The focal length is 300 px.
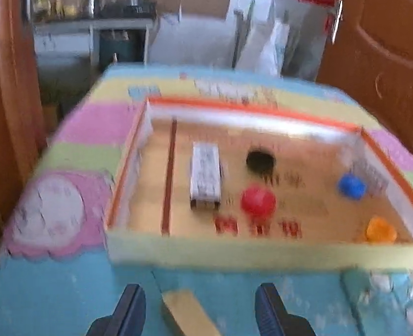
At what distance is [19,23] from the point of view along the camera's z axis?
0.692ft

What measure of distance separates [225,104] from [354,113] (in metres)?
0.333

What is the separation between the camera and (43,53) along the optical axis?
1.511 metres

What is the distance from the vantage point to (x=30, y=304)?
0.149 meters

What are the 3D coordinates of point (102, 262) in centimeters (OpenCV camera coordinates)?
(-7.1, 6.2, 18.7)

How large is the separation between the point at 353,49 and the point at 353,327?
103.4 centimetres

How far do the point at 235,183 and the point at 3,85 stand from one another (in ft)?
0.752

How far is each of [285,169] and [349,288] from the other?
0.491 feet

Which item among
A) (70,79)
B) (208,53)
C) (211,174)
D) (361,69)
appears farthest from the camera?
(208,53)

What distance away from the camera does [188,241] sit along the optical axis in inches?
6.93

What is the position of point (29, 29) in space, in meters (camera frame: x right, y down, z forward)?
(-0.170, -0.144, 0.235)

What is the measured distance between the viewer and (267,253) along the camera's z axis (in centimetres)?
18.7

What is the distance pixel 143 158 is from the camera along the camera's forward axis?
293 mm

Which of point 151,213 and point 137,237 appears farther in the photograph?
point 151,213

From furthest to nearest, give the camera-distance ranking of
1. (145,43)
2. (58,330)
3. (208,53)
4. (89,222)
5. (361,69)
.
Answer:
(208,53)
(145,43)
(361,69)
(89,222)
(58,330)

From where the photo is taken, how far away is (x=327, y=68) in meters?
1.114

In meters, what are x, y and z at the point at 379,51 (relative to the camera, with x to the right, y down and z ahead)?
(0.550, -0.396, 0.801)

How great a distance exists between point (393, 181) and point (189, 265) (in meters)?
0.268

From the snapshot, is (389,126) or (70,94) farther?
(70,94)

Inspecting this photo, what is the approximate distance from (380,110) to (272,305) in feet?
3.042

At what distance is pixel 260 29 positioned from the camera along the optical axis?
1610 mm

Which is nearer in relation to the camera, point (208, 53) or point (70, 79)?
point (70, 79)

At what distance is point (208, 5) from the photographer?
1.965 meters
